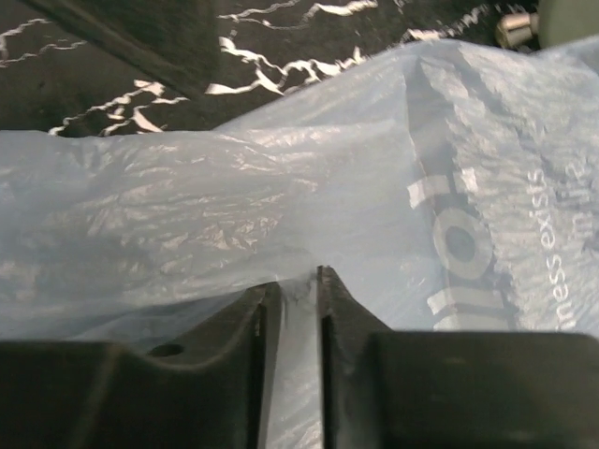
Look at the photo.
the point at (431, 258)-the point at (307, 123) closer to camera: The point at (307, 123).
the point at (376, 128) z-depth: 191 millimeters.
depth to the point at (408, 231): 204 millimeters.
the point at (339, 238) range from camera: 187 millimeters.
real distance the point at (407, 152) to the point at (339, 238): 57 millimeters.
